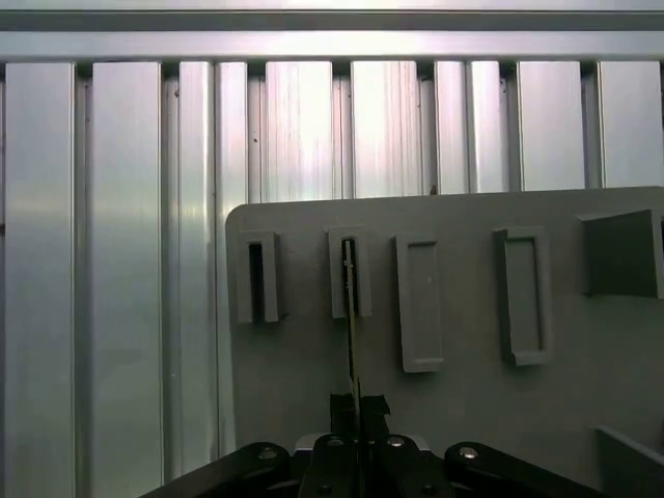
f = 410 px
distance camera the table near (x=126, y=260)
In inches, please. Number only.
7.4
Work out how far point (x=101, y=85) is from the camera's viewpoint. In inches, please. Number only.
7.5
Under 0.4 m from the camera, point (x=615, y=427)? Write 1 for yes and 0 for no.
1
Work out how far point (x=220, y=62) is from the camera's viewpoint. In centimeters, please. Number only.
19.2
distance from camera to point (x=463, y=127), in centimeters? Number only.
19.4
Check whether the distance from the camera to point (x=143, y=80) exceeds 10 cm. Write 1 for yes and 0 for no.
1
